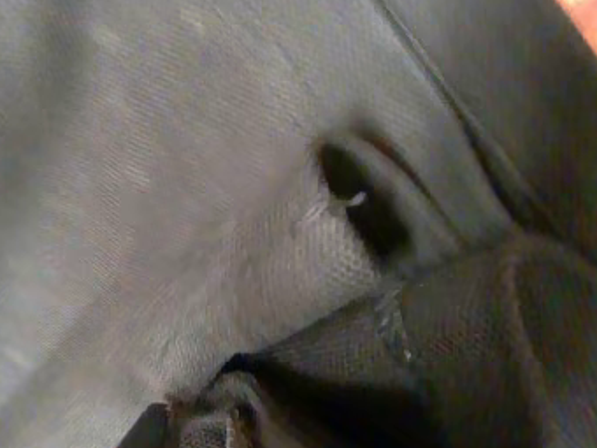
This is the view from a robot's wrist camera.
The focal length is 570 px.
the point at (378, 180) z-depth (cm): 8.6
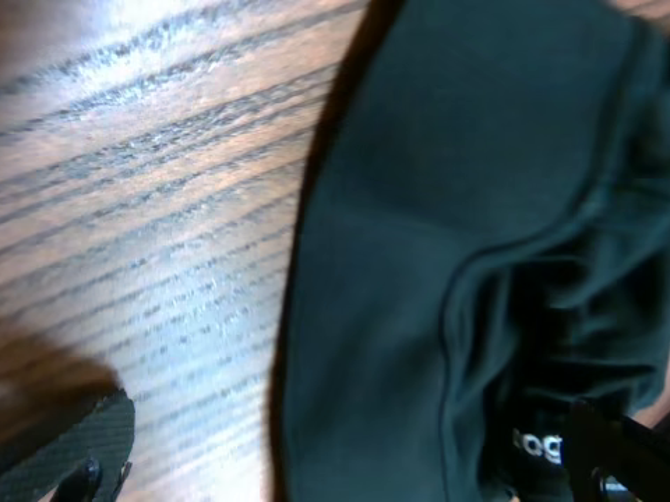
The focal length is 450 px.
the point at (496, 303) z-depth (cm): 14.0
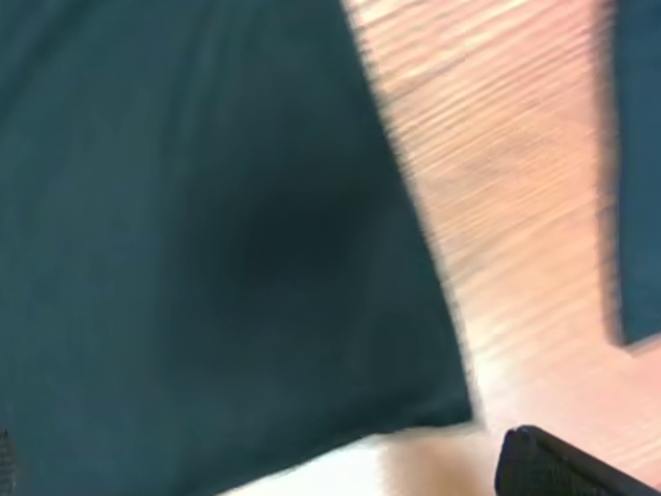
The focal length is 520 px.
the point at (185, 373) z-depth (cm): 27.3
